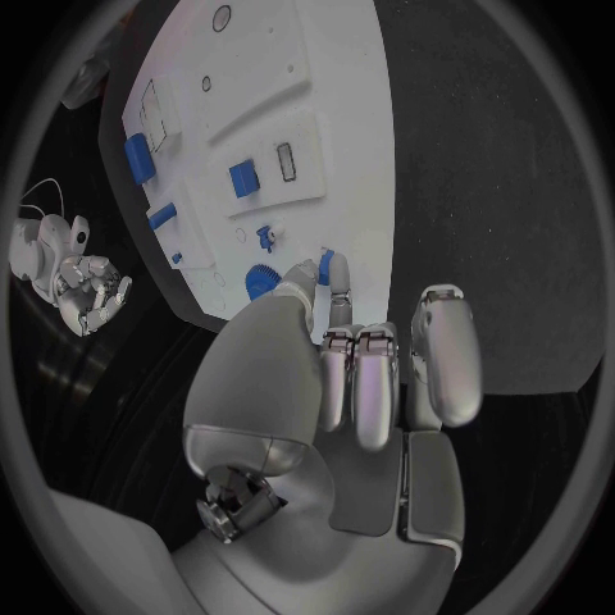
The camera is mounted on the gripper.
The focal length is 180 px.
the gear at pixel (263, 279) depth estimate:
192mm
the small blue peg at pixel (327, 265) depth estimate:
149mm
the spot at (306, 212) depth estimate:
138mm
